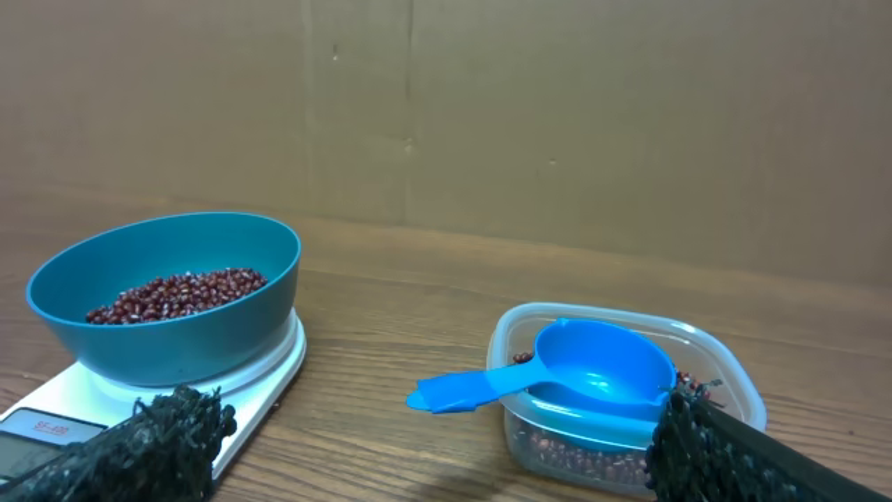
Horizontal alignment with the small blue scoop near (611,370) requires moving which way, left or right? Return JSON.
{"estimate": "right"}
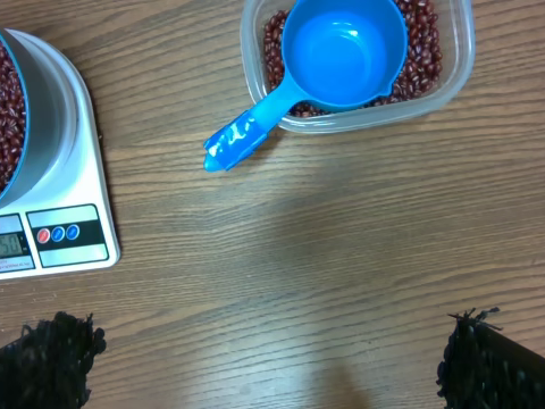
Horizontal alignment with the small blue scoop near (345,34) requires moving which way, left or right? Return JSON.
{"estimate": "right"}
